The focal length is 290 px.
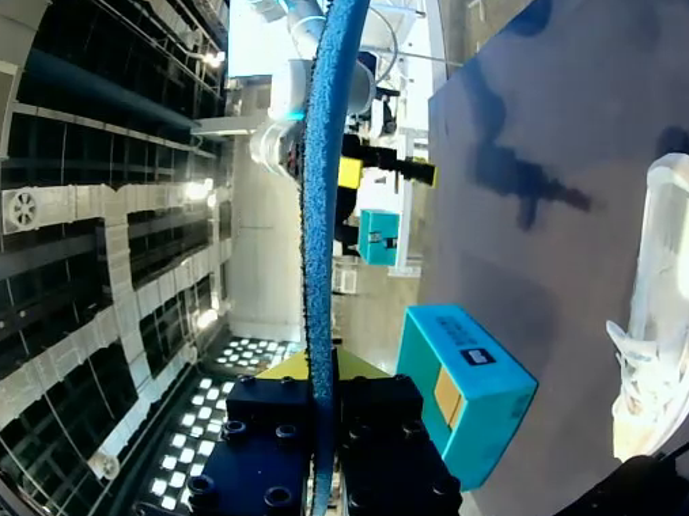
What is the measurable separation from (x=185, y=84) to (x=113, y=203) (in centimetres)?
355.2

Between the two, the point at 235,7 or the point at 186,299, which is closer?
the point at 235,7

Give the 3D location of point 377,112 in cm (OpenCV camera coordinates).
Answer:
(47.2, -198.3, 355.6)

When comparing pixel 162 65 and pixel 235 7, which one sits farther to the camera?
pixel 162 65

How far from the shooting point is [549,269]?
1.199 ft

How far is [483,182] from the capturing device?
0.58 metres

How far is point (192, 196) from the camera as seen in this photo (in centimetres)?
690.3

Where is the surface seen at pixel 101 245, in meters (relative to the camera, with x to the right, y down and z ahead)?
(-4.576, -0.156, 3.998)

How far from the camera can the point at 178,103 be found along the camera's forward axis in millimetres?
5362

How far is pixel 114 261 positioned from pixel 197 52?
550.0 cm

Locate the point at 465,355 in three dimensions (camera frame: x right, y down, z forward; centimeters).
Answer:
(21.7, 17.5, 46.2)

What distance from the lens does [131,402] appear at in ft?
14.11

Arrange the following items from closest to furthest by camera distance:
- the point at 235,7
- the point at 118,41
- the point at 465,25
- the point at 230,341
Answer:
the point at 235,7, the point at 465,25, the point at 118,41, the point at 230,341

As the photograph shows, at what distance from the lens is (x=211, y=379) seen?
24.566 feet

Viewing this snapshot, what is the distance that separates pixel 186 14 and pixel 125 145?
3.59 meters

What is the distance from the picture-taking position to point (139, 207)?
16.113ft

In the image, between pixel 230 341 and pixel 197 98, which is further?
pixel 230 341

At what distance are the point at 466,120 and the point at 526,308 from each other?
1.577ft

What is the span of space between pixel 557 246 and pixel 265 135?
0.50 meters

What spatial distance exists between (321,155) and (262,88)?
836.4 centimetres

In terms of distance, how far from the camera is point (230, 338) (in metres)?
8.61

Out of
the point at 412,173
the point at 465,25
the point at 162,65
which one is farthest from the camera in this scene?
the point at 162,65

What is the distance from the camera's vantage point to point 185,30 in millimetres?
4454
